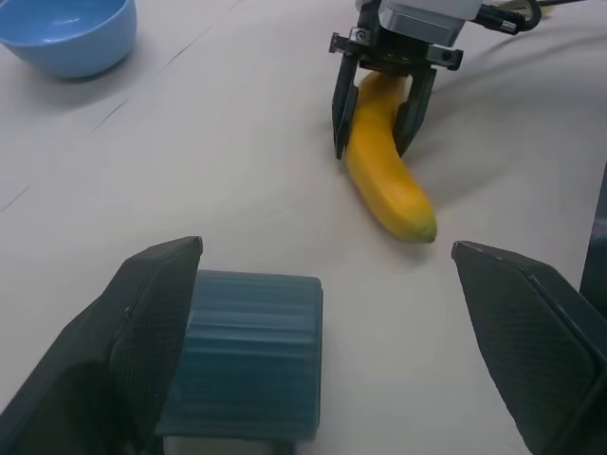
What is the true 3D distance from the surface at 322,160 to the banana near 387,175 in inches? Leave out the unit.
2.6
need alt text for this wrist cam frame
A robot gripper holds a yellow banana over a pale tabletop, seen from between the dark fingers of another gripper.
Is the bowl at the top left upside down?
No, it's upright.
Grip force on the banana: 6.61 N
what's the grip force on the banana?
The grip force on the banana is 6.61 N.
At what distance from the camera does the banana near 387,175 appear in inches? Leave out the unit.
9.8
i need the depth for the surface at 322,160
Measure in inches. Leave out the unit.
11.7
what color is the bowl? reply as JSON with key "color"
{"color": "blue"}
